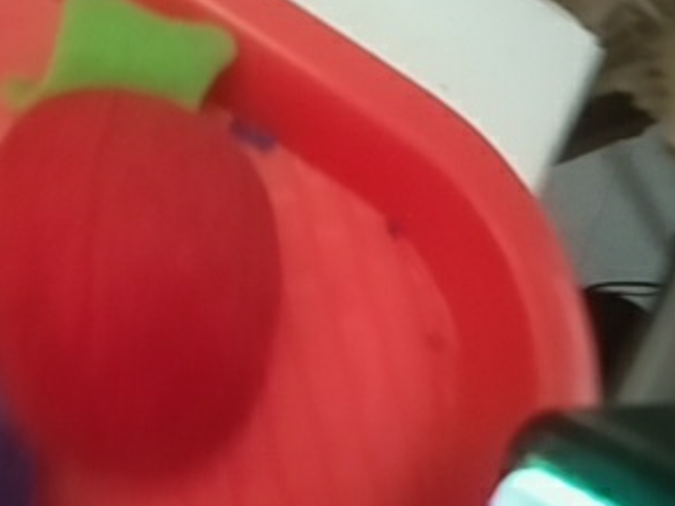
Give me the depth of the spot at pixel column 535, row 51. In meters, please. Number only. 0.168
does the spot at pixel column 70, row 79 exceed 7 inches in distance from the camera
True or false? False
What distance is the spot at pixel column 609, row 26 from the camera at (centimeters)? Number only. 17.0
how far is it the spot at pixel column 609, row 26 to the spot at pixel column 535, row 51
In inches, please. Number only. 0.7
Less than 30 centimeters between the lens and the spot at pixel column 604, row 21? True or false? True
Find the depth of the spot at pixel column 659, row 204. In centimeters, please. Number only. 16.4
